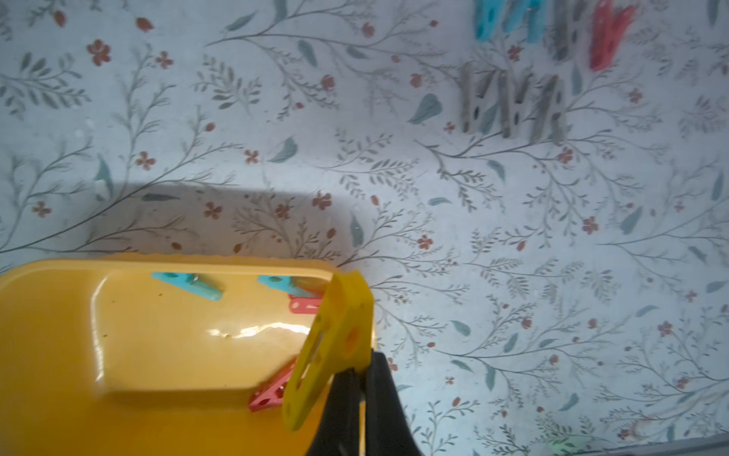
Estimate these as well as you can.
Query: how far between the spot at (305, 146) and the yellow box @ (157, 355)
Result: 21.7 cm
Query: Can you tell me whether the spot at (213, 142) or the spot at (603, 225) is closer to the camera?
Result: the spot at (213, 142)
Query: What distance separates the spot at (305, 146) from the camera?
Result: 22.4 cm
